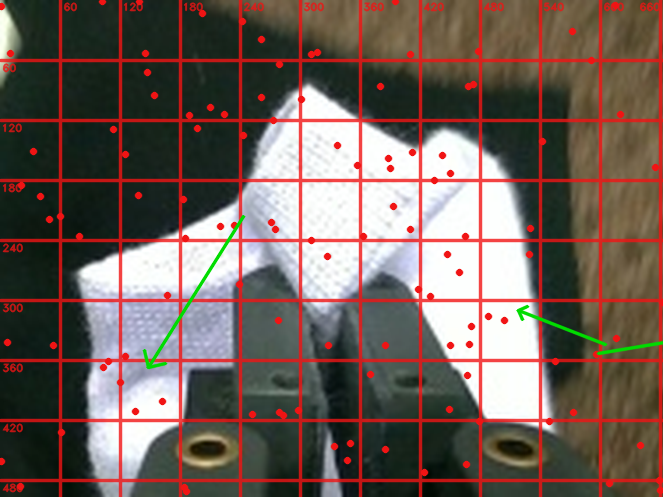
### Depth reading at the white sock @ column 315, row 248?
approx. 10.3 cm

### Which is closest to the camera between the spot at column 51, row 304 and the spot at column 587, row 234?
the spot at column 51, row 304

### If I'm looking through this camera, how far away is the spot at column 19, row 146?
approx. 14.0 cm

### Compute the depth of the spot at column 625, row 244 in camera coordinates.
approx. 19.4 cm

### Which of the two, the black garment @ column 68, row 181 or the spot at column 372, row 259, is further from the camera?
the black garment @ column 68, row 181

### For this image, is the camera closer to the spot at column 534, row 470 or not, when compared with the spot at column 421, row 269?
yes

